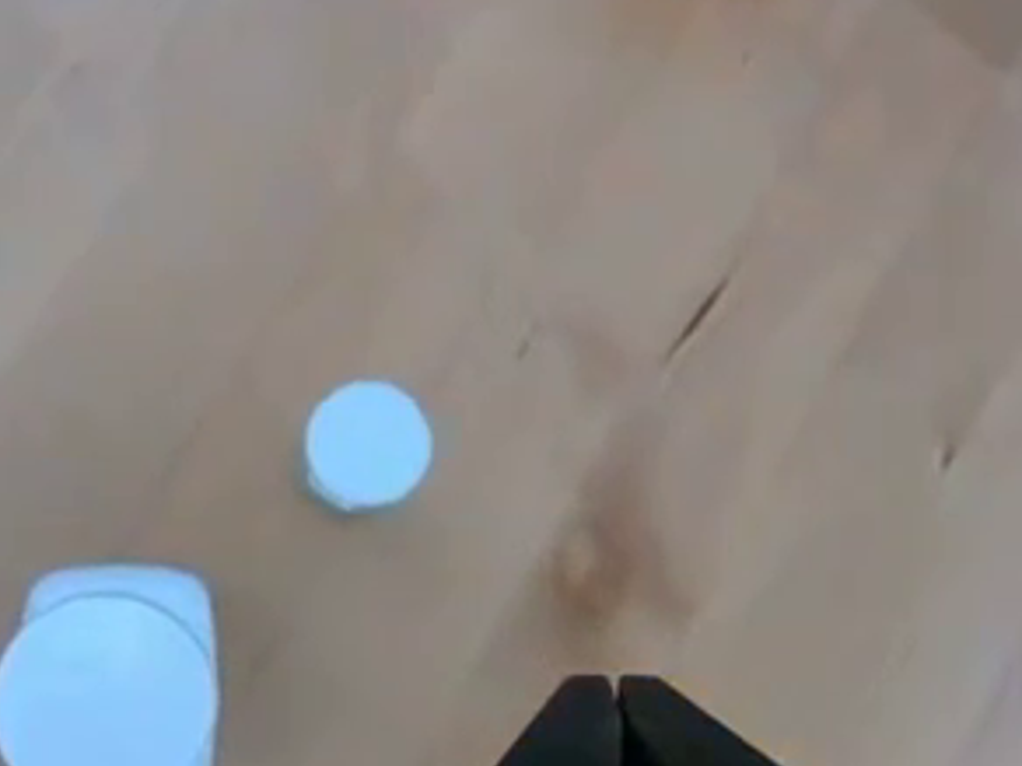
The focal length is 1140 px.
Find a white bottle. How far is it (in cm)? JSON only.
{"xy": [106, 680], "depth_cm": 20.6}
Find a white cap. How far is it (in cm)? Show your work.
Pixel: (369, 438)
Edges: (306, 447), (432, 447)
Size in the image = 432 - 306 = 126 px
True size: about 2.7 cm
Distance from the camera = focal length * true size / size in the image = 1140 * 2.7 / 126 = 24.4 cm
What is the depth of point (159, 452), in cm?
29.1
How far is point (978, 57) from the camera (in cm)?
34.8
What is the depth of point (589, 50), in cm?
32.0
